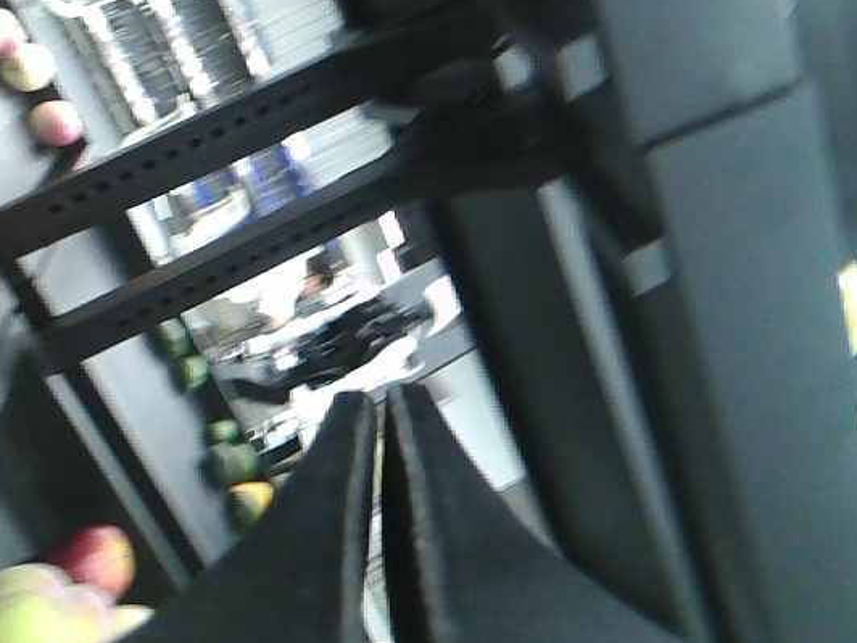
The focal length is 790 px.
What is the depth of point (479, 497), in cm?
8.4
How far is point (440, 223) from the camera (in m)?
0.913
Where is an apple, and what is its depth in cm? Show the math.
Pixel: (53, 121)
Opposite edges: (56, 100), (56, 145)
Apparent span = 145 - 100 = 45 px
Physical span ≈ 7.9 cm
Distance = focal length · physical span / apparent span = 790 · 7.9 / 45 = 138.7 cm
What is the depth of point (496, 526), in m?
0.078
